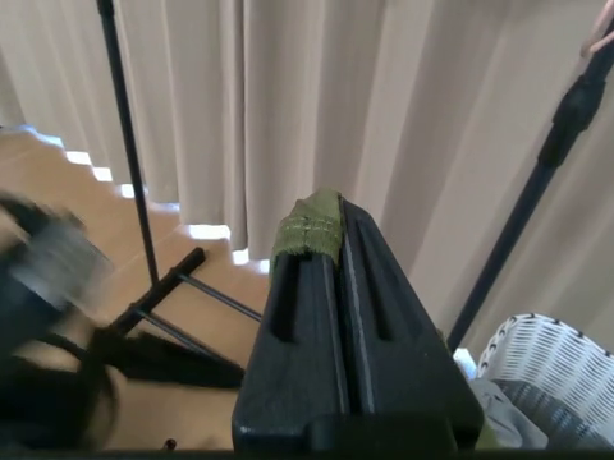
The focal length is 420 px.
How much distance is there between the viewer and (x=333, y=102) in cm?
81.3

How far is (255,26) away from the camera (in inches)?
30.34

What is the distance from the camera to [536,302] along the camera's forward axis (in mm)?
902

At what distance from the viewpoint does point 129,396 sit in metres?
0.928

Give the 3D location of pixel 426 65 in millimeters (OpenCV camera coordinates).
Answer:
(205, -280, 716)

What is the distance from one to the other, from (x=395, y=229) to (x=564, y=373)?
1.380 ft

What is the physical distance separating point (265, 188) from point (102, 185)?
0.672 meters

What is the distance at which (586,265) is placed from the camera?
80.1cm

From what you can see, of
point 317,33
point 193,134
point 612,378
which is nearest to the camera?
point 612,378

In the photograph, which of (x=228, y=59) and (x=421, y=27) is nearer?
(x=421, y=27)

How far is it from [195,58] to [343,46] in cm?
33.2

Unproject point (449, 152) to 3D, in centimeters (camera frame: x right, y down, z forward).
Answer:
(26.5, -14.3, 77.9)

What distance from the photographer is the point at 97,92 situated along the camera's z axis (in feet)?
3.681

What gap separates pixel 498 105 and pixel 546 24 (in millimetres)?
131

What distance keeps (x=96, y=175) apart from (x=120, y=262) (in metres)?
0.376

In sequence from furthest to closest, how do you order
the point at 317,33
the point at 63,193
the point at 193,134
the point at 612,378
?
the point at 63,193 → the point at 193,134 → the point at 317,33 → the point at 612,378

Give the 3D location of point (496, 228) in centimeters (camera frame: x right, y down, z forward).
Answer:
(37.7, -0.3, 83.1)

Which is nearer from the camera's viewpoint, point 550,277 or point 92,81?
point 550,277

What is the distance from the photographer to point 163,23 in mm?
939

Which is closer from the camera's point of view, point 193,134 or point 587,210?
point 587,210

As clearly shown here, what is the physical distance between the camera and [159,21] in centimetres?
93.5

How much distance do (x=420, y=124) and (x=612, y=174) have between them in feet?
1.051

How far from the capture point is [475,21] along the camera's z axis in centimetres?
63.6
